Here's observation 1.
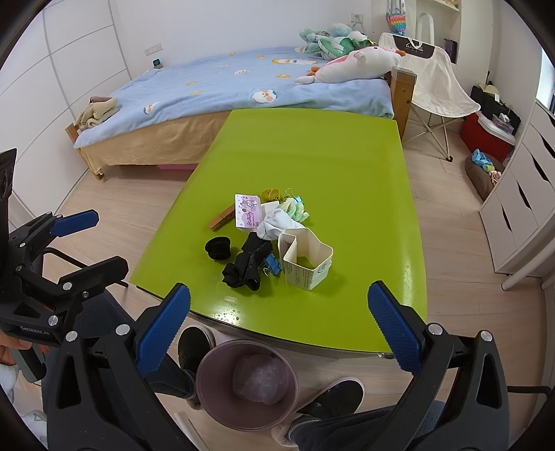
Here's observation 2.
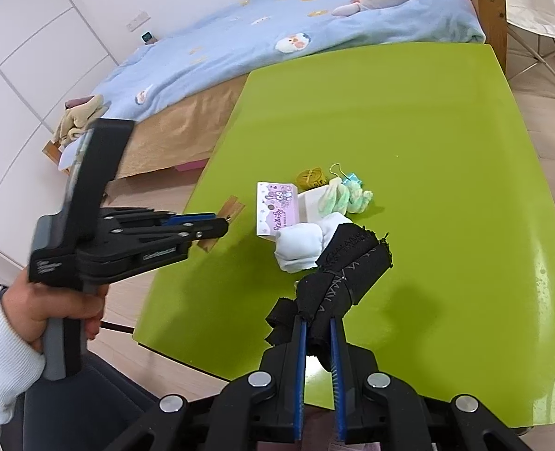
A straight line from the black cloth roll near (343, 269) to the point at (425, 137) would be 23.3 centimetres long.
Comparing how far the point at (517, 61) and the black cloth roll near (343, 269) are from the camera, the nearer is the black cloth roll near (343, 269).
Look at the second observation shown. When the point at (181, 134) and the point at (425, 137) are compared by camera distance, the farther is the point at (181, 134).
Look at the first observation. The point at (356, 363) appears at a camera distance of 48.7 centimetres.
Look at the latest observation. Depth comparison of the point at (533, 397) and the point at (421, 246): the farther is the point at (421, 246).
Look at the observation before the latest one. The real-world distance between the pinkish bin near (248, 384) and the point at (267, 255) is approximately 44.2 centimetres.
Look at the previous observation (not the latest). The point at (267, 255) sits 27.3 centimetres from the camera.
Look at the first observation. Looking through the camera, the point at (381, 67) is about 48.3 centimetres away.
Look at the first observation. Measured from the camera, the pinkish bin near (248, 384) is 46.2 centimetres away.
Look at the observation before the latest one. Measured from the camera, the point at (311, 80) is 59.4 centimetres away.
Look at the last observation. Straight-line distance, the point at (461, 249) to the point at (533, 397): 13.7 centimetres.
